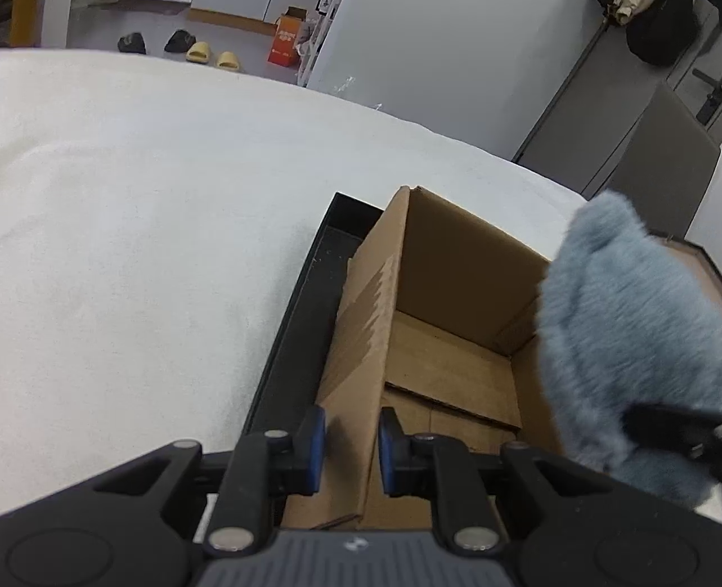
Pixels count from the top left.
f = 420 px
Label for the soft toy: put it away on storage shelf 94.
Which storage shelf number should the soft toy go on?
Shelf 94
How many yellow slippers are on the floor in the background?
Two slippers
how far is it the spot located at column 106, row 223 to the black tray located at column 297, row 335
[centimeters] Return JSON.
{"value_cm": 16.9}
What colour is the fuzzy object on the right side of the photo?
The fuzzy object is light greyish blue.
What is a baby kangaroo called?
A joey
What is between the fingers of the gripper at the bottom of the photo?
The side wall of an open cardboard box is between its fingers.
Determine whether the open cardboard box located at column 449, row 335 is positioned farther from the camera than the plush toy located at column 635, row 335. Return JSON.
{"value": true}
